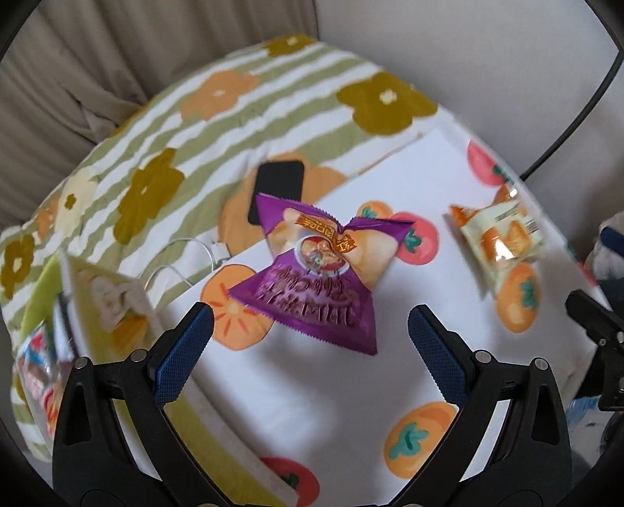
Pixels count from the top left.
Say the depth of the spot at (387, 257). 16cm
Say the depth of the spot at (374, 124). 52cm
Say the depth of the spot at (109, 245). 47cm
Say the depth of the spot at (376, 43). 70cm
